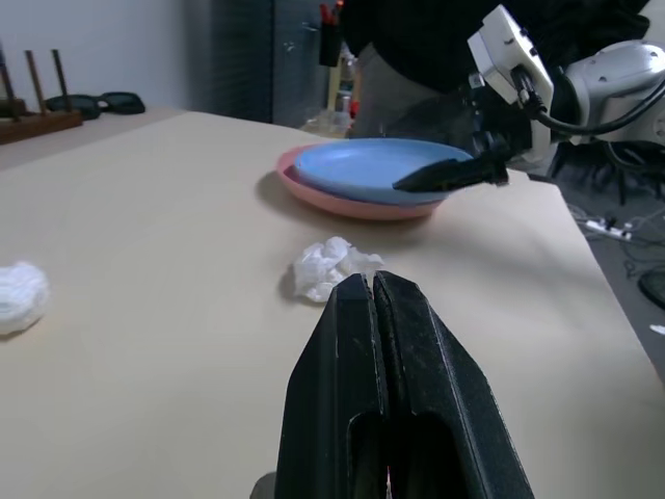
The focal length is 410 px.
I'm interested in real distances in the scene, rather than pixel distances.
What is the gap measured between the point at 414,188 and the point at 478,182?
0.176ft

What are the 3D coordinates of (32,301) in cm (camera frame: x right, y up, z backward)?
(-16.8, -2.8, -22.7)

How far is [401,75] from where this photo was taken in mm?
846

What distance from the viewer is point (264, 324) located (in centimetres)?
25.1

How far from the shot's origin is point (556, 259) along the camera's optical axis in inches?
13.93

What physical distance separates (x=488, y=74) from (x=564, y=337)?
0.179 meters

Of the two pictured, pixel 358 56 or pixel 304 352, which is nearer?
pixel 304 352

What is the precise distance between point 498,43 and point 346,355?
0.262 metres

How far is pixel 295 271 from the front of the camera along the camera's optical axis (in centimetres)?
29.0

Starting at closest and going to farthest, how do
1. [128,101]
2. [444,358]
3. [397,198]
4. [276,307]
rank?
[444,358] → [276,307] → [397,198] → [128,101]

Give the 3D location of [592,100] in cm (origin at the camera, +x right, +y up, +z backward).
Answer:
(18.9, 11.1, -29.7)

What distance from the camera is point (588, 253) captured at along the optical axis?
37.0cm

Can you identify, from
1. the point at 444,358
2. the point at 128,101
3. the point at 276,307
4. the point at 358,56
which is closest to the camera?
the point at 444,358

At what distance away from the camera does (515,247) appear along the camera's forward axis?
363 mm

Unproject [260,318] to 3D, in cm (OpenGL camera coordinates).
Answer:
(-4.5, -4.1, -25.6)

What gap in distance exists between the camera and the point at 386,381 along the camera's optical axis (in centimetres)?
6.4

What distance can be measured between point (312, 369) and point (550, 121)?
0.258m

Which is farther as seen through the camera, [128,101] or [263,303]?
[128,101]

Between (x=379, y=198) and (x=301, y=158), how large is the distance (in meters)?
0.134

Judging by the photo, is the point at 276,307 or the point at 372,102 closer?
the point at 276,307

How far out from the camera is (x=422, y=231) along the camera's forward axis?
0.376 meters

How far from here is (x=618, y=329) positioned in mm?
282
